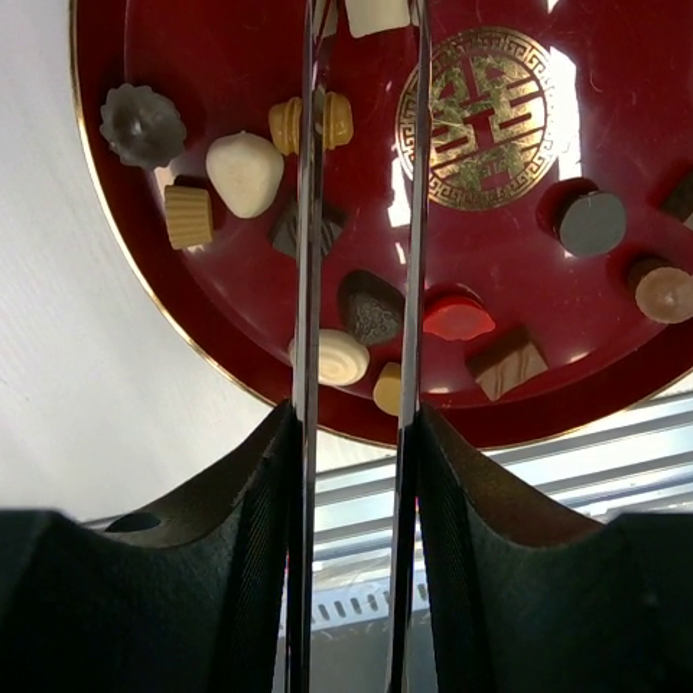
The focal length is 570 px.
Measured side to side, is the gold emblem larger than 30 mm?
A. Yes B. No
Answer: A
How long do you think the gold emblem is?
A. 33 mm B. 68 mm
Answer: B
